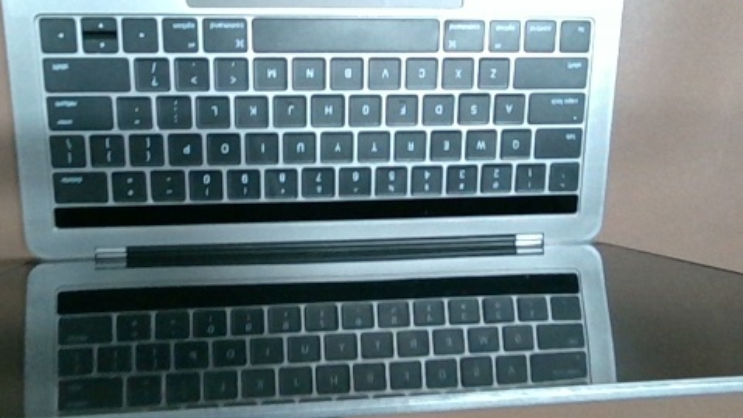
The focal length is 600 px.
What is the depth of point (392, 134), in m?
0.30
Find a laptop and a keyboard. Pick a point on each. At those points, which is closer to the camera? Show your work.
Laptop: at (311, 42), depth ≈ 29.2 cm
Keyboard: at (204, 345), depth ≈ 18.7 cm
Depths: 18.7 < 29.2
Closer: keyboard
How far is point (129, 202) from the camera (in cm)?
29.9
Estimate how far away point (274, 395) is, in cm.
13.8
